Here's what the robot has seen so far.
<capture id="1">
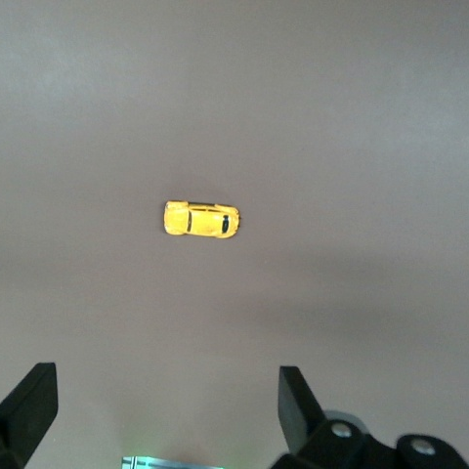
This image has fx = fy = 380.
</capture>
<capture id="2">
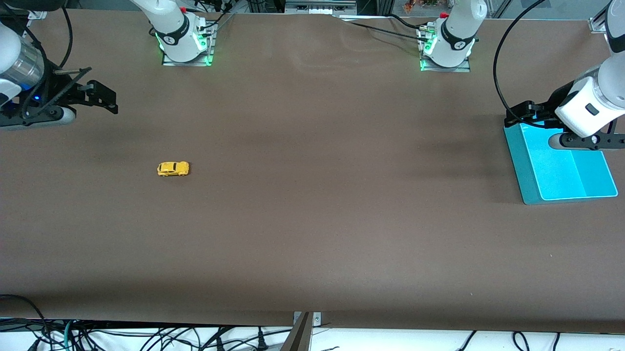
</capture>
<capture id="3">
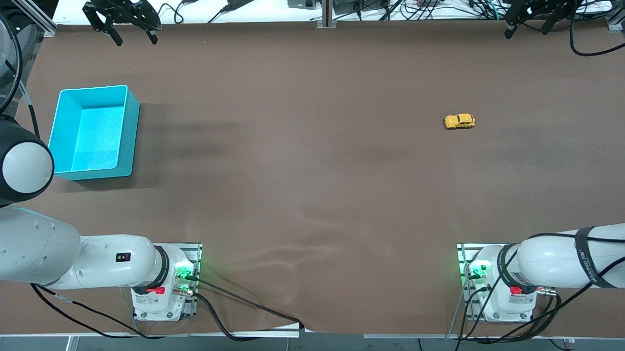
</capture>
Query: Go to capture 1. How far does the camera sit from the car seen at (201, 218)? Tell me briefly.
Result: Depth: 20.5in.
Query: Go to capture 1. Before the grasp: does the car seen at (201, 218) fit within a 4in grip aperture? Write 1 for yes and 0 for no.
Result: 1
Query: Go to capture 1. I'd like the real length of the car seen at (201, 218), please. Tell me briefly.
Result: 4.2in or so.
